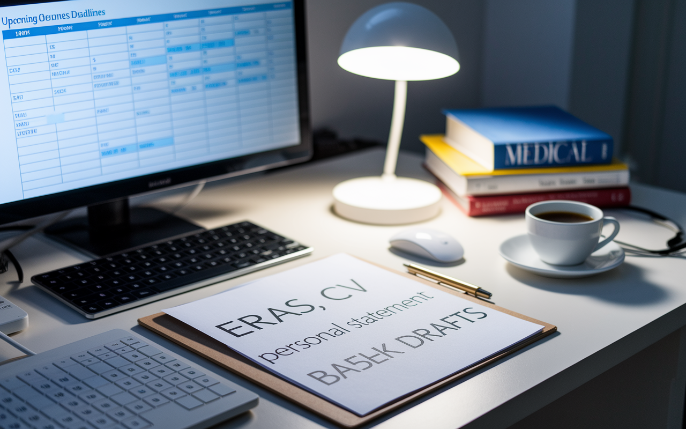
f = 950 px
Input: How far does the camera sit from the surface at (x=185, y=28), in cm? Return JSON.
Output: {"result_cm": 100.0}
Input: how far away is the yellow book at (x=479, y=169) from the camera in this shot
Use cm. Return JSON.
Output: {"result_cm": 108.6}
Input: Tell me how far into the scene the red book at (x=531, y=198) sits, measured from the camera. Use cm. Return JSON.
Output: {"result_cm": 108.4}
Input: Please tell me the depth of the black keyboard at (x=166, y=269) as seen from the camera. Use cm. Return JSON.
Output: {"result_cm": 92.7}
